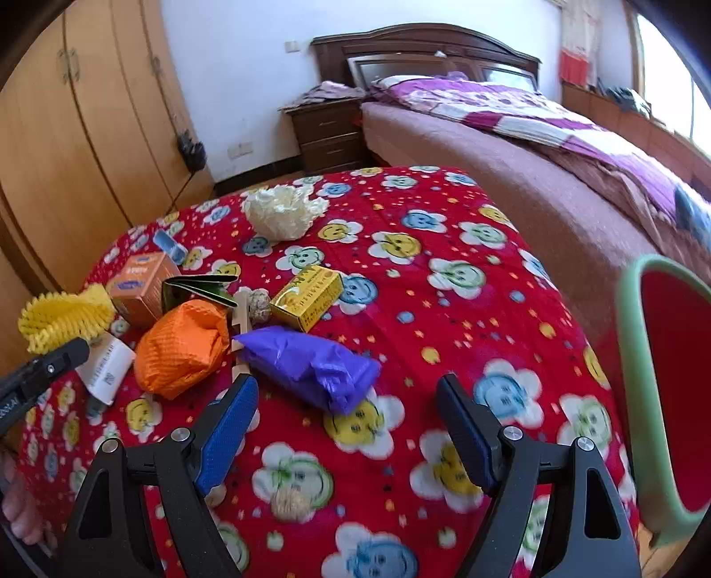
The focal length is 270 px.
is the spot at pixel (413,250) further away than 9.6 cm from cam yes
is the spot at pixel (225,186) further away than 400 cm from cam no
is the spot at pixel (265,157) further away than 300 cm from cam no
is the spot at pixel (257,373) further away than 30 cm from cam no
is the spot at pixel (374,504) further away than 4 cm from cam yes
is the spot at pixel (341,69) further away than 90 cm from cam yes
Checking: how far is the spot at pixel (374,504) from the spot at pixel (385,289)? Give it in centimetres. 12.5 cm
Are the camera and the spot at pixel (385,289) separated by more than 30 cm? no
